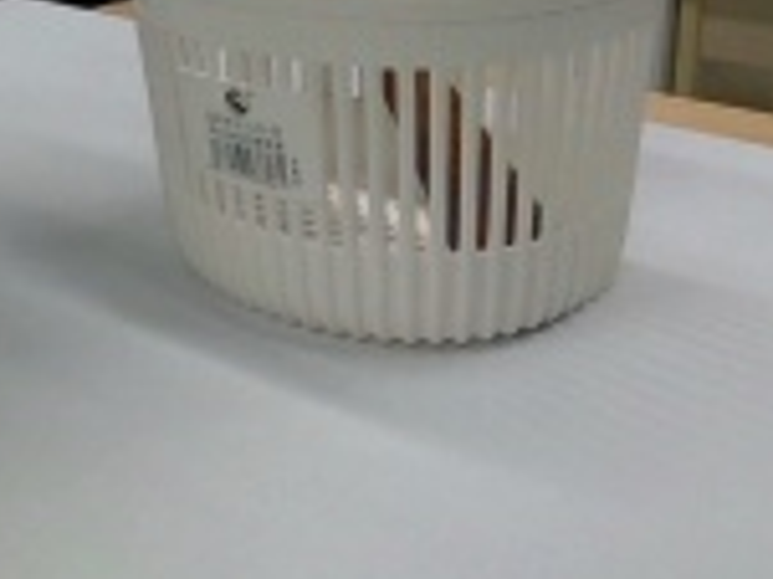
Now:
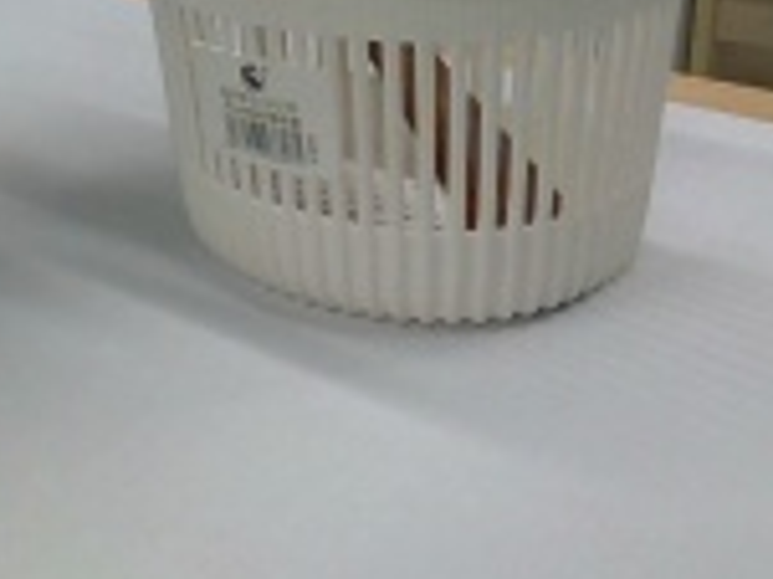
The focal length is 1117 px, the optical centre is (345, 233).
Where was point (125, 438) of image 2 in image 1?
[112, 459]
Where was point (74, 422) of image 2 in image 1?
[61, 444]
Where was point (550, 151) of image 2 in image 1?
[531, 172]
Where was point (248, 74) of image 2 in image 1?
[233, 99]
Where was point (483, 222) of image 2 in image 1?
[465, 244]
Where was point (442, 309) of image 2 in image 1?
[425, 330]
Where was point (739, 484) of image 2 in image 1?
[719, 500]
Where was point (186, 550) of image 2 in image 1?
[172, 571]
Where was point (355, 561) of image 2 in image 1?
out of view
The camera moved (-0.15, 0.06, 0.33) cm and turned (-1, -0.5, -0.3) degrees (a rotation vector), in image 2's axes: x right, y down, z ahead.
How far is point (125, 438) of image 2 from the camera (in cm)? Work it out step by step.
Same point in image 1: (112, 459)
Lens distortion: small
With the camera's turn undone = (112, 459) rotated by (1, 0.5, 0.3) degrees = (122, 437)
Shift in x = 122 - 125 = -3 px, too small to triangulate
Depth by eye ≈ 26.7 cm
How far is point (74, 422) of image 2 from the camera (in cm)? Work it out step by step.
Same point in image 1: (61, 444)
Lens distortion: small
With the camera's turn undone = (61, 444) rotated by (1, 0.5, 0.3) degrees = (71, 422)
Shift in x = 71 - 74 = -3 px, too small to triangulate
Depth by eye ≈ 27.3 cm
